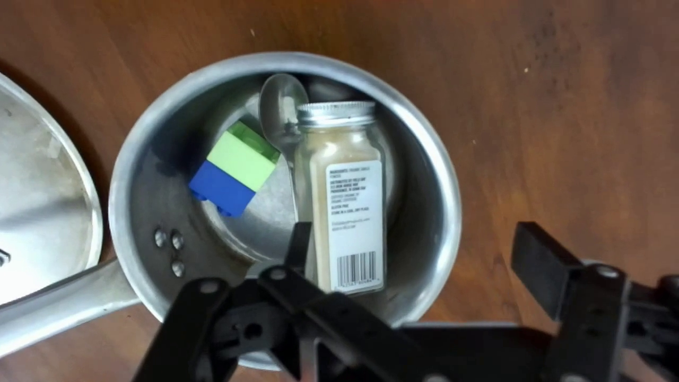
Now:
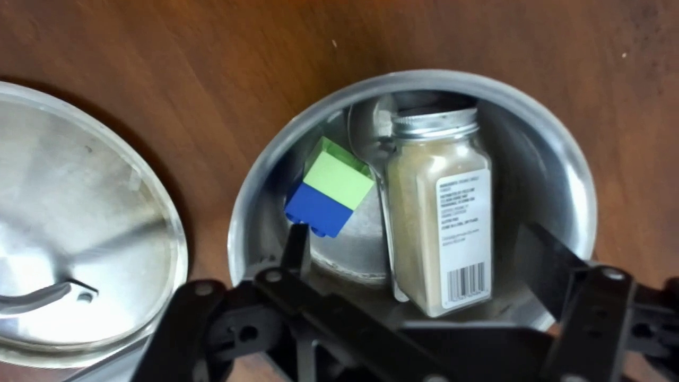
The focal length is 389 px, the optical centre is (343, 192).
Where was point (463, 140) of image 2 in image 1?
[358, 130]
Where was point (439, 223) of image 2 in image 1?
[329, 208]
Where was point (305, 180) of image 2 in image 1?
[209, 158]
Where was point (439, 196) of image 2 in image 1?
[329, 182]
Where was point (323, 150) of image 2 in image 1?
[228, 131]
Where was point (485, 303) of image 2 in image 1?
[378, 292]
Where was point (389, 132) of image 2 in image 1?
[294, 119]
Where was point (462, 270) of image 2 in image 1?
[353, 257]
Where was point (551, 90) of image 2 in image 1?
[459, 97]
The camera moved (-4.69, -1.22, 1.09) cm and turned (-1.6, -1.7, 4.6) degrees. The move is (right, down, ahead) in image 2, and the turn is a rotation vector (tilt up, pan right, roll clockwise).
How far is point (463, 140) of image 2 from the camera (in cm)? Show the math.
Match in image 1: (358, 130)
Lens distortion: small
Corrected for the turn = (358, 130) rotated by (1.6, 1.7, -4.6) degrees = (364, 117)
Shift in x = 364 − 463 = -99 px
Pixels from centre = 364 − 343 = 21 px
Depth = (focal length × move right − pixels from centre × move ahead) ÷ shift = (389 × (-4.69) − 21 × 1.09) ÷ (-99) = (-1824.41 − 22.89) ÷ (-99) = -1847.3 ÷ (-99) = 18.7 cm
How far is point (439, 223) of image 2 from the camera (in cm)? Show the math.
Match in image 1: (329, 208)
Lens distortion: small
Corrected for the turn = (329, 208) rotated by (1.6, 1.7, -4.6) degrees = (341, 198)
Shift in x = 341 − 439 = -98 px
Pixels from centre = 341 − 343 = -2 px
Depth = (focal length × move right − pixels from centre × move ahead) ÷ shift = (389 × (-4.69) − (-2) × 1.09) ÷ (-98) = (-1824.41 − (-2.18)) ÷ (-98) = -1822.23 ÷ (-98) = 18.6 cm
